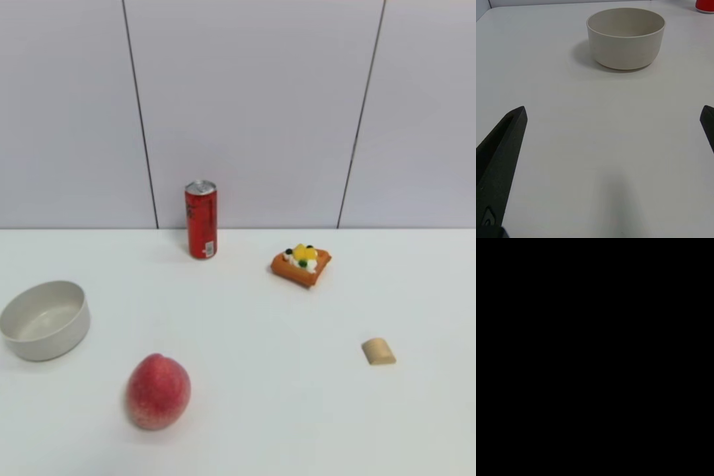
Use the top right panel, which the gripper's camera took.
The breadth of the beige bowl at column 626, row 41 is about 10.0 centimeters.
